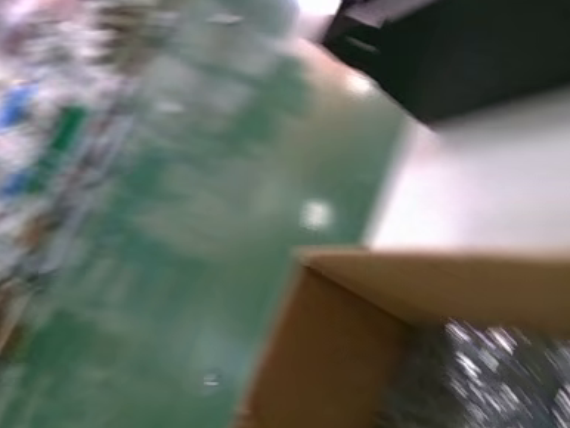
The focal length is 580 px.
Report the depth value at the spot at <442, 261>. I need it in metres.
0.277m.
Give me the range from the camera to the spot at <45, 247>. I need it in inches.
262.3in.
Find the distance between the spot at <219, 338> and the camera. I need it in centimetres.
279.8cm.
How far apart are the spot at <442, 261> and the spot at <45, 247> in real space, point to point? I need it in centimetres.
697.1cm.
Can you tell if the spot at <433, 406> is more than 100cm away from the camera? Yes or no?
No.
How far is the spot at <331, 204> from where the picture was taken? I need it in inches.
100.5in.
